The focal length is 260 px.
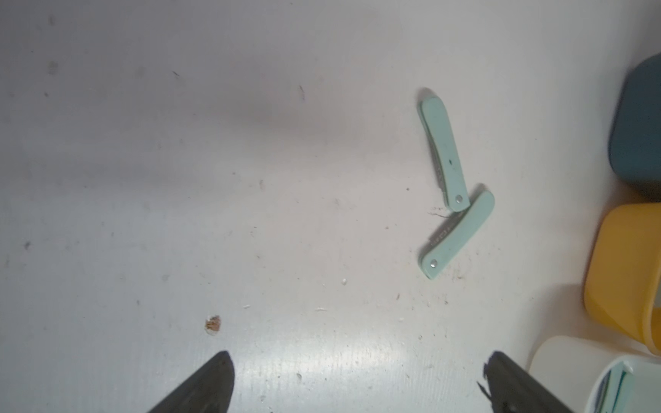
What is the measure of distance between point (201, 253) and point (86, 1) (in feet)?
0.486

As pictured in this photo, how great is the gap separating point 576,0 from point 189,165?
1.369 ft

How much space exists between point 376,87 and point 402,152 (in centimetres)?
5.4

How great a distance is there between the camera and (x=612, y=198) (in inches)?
12.04

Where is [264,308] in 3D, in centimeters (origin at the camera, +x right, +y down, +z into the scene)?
(-4.8, 7.2, 19.3)

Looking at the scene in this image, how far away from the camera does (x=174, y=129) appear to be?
0.173 m

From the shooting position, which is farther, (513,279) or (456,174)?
(513,279)

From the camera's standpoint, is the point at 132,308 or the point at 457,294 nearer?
the point at 132,308

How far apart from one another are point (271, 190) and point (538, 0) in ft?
1.058

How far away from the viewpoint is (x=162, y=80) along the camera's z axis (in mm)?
170

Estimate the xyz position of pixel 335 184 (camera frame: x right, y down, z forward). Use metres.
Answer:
(0.005, -0.016, 0.203)

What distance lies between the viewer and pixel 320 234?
20.2 centimetres

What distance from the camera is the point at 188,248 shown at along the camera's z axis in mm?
177

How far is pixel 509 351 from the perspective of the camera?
26.8 cm

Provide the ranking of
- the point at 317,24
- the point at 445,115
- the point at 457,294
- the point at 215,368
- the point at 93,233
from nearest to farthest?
the point at 215,368 → the point at 93,233 → the point at 317,24 → the point at 445,115 → the point at 457,294

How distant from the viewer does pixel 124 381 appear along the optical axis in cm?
17.1

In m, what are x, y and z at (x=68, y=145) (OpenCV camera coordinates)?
(-0.149, -0.032, 0.160)

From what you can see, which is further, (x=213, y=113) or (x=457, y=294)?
(x=457, y=294)

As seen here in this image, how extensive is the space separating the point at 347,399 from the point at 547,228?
10.85 inches

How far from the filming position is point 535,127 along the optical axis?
26.1cm

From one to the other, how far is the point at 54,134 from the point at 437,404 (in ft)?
1.157

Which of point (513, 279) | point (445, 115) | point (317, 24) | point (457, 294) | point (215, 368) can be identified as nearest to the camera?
point (215, 368)

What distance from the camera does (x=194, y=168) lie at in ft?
0.579
